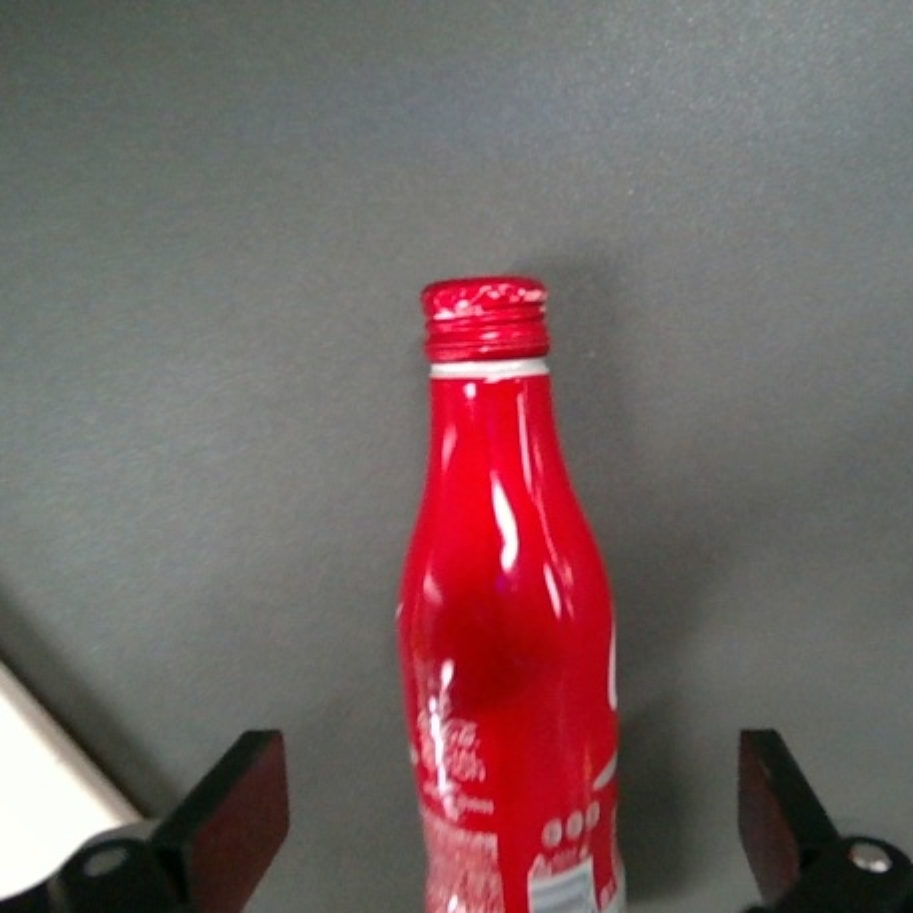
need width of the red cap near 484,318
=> 1.7 centimeters
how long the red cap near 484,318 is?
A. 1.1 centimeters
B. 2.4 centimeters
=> B
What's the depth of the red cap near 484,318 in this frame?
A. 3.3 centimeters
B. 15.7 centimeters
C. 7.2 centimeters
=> B
